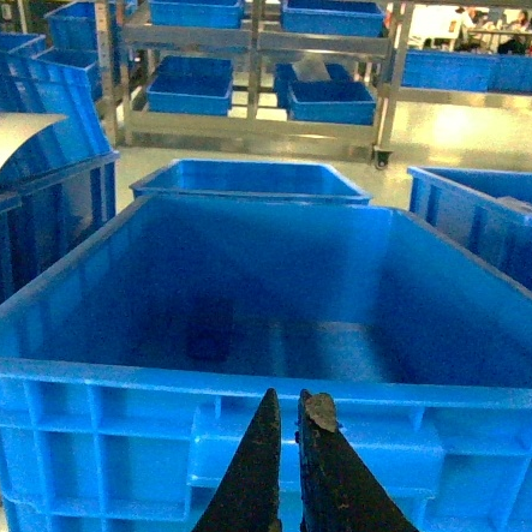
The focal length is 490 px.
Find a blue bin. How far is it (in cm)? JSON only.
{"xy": [263, 180], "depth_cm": 101.0}
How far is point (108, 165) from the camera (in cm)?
95.1
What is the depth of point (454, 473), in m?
0.22
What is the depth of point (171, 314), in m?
0.63
